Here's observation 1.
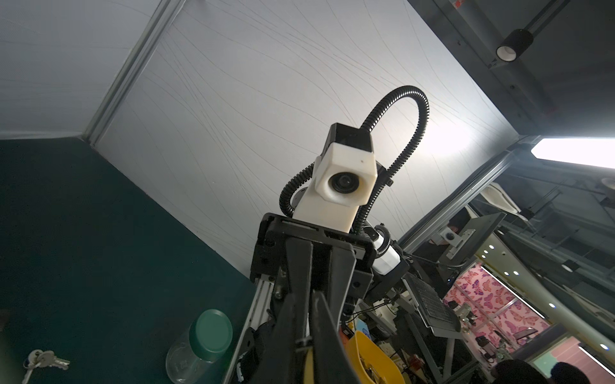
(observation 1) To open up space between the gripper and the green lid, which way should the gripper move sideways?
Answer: right
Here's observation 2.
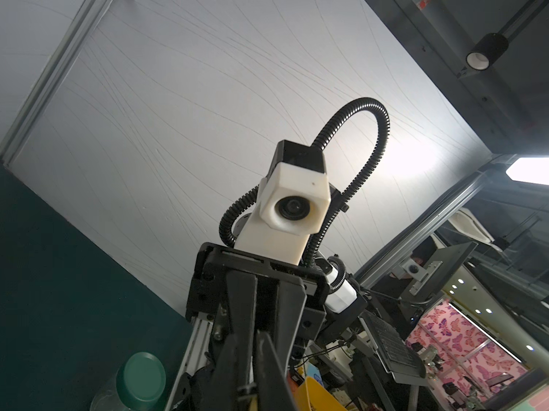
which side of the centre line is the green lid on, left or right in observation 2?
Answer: left
